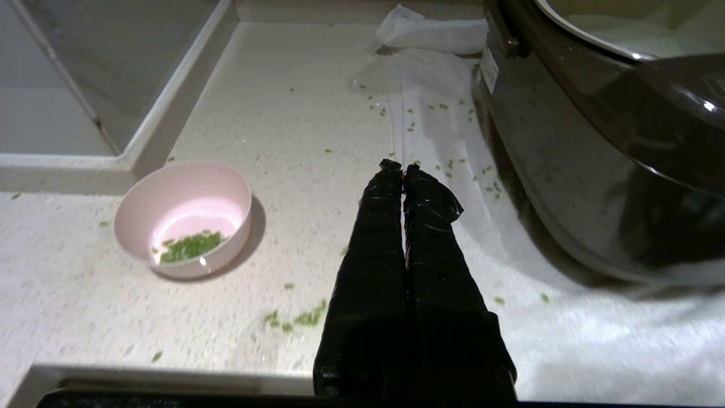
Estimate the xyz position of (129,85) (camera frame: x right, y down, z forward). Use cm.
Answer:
(-24.6, -13.2, 37.7)

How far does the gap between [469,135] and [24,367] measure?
1.578ft

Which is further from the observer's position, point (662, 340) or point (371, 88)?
point (371, 88)

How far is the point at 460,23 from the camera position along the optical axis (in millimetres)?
576

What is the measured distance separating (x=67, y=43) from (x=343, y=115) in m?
0.284

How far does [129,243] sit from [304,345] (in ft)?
0.581

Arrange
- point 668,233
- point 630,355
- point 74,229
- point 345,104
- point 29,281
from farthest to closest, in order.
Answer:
point 345,104 → point 74,229 → point 29,281 → point 630,355 → point 668,233

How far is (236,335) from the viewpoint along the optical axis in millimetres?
303

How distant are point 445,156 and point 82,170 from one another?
0.384 metres

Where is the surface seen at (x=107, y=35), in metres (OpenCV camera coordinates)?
(-0.245, -0.167, 0.344)

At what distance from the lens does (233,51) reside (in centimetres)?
57.7

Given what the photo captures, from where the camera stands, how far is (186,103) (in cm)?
46.9

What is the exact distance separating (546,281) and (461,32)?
0.411 metres

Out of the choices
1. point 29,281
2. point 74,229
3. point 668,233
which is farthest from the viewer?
point 74,229

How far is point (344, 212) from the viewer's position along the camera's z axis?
382 millimetres

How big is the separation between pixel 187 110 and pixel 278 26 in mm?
263

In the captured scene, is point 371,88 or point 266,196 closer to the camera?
point 266,196

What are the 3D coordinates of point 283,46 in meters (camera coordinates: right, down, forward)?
(-0.134, -0.268, 0.592)

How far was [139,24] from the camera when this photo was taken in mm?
392

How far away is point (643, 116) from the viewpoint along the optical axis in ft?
0.704

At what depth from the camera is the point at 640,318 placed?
0.313 meters

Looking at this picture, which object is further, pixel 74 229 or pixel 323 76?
pixel 323 76

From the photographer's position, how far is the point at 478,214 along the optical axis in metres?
0.380
